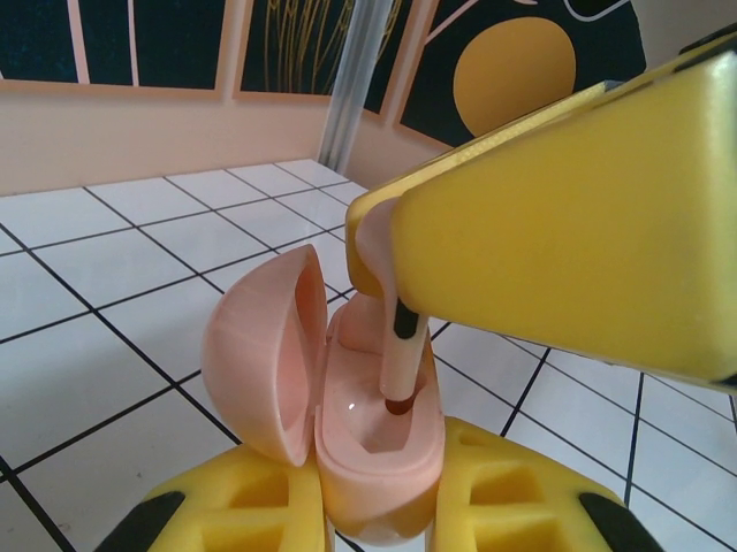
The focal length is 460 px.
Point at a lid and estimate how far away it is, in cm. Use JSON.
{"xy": [263, 354], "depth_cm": 6.4}
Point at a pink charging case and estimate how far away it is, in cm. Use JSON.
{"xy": [374, 460], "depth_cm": 6.5}
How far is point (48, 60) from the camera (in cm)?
41.9
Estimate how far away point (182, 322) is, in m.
0.369
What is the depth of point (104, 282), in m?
0.383
